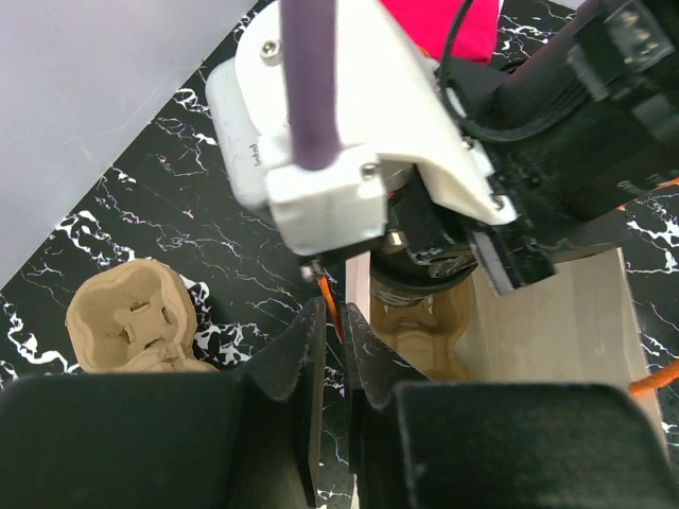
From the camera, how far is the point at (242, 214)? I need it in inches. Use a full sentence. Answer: Seen from the camera, the point at (242, 214) lies at a depth of 19.1 inches.
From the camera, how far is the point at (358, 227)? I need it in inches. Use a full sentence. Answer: Seen from the camera, the point at (358, 227) lies at a depth of 2.8 inches.
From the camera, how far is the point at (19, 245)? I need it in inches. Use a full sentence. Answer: Seen from the camera, the point at (19, 245) lies at a depth of 18.4 inches.
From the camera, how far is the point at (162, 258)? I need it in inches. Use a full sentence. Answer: Seen from the camera, the point at (162, 258) lies at a depth of 18.7 inches.
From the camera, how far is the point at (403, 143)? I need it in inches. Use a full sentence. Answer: Seen from the camera, the point at (403, 143) lies at a depth of 3.3 inches.
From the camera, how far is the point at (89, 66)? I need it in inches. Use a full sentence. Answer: Seen from the camera, the point at (89, 66) lies at a depth of 17.0 inches.
